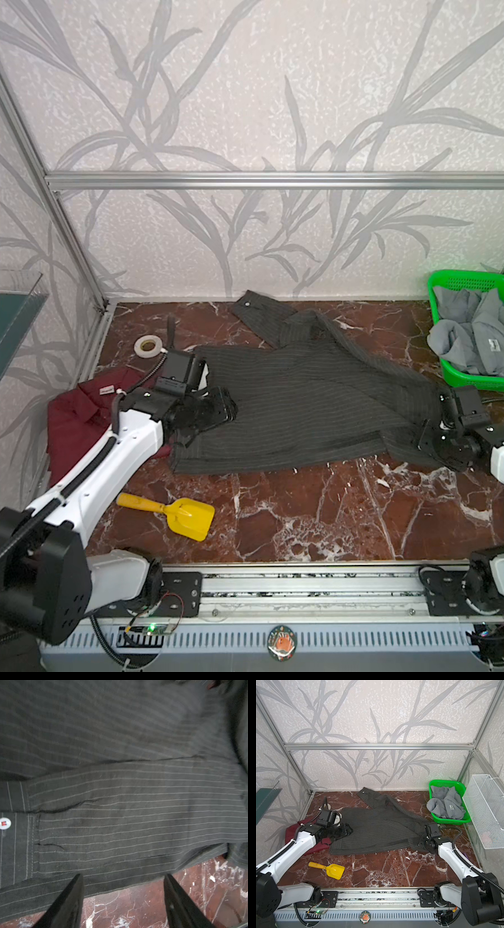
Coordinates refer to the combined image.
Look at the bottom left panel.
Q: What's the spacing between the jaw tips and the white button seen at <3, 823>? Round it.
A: 14cm
